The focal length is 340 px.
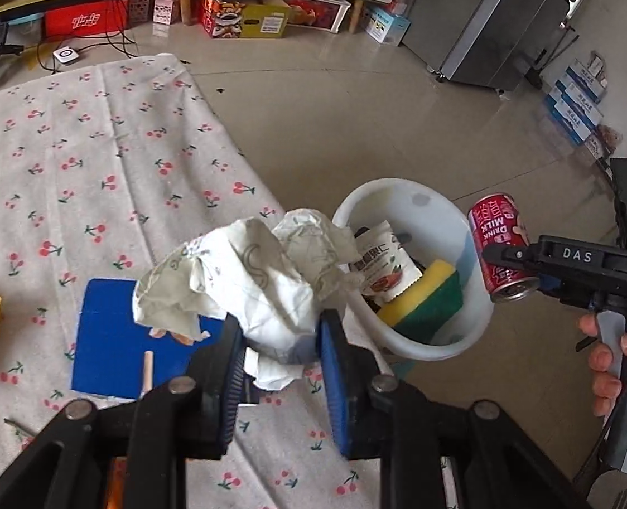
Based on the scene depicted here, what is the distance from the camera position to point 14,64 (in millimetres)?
598

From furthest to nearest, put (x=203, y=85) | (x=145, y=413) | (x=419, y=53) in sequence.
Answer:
(x=419, y=53) → (x=203, y=85) → (x=145, y=413)

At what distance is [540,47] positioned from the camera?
139.4 cm

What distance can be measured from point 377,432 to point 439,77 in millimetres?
1640

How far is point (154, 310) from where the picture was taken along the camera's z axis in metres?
0.130

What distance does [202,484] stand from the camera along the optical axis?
0.502ft

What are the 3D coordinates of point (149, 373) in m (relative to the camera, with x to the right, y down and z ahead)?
(-0.084, 0.063, 0.156)

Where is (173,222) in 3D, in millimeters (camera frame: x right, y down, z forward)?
(-97, -22, 225)

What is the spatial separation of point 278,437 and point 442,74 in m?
1.605

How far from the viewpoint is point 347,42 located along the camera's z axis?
1.240 meters

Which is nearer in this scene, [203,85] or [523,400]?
[523,400]

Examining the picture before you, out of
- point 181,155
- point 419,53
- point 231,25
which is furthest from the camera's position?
point 419,53

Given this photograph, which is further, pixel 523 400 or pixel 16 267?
pixel 523 400

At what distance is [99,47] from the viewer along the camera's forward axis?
0.736 meters

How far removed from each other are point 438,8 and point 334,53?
600 millimetres

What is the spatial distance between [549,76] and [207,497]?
373.9 centimetres

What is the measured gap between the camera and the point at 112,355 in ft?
0.506

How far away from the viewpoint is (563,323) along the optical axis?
2.824ft

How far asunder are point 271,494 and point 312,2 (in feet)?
4.767

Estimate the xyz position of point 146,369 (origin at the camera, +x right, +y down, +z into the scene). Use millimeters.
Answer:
(-85, 62, 157)

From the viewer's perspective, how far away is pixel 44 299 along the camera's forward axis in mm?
166

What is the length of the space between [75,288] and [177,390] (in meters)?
0.155
